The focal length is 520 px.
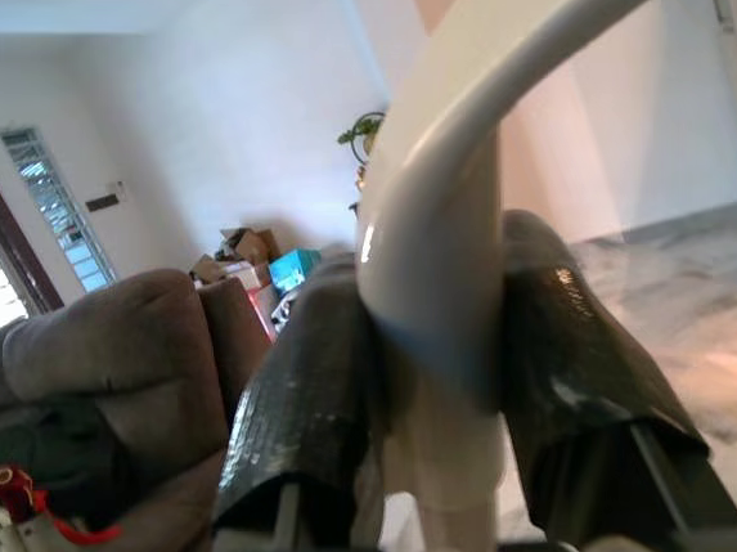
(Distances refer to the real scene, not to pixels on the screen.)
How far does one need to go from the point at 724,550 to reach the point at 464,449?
0.056 meters

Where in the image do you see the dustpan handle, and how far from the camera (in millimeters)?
[441,278], 65 millimeters

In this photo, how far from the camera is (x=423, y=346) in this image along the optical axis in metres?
0.072

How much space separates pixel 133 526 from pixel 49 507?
0.144m

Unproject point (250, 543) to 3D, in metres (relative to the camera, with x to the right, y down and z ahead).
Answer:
(-0.019, 0.043, 0.086)

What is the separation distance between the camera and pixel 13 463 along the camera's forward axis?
3.204 ft

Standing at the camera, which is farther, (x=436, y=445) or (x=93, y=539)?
(x=93, y=539)

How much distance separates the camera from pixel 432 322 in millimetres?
69

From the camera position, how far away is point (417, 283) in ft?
0.218

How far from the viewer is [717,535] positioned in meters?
0.067

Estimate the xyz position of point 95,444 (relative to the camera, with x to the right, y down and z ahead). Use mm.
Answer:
(-503, 310, 981)

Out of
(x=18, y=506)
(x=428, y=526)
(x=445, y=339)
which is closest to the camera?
(x=445, y=339)

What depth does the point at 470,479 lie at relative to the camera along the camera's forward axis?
9.2 cm

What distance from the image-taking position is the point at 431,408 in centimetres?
8.1

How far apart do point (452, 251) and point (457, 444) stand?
3.8 cm

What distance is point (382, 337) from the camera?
2.99 inches

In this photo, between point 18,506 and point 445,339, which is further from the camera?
point 18,506

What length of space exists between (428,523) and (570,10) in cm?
9.8
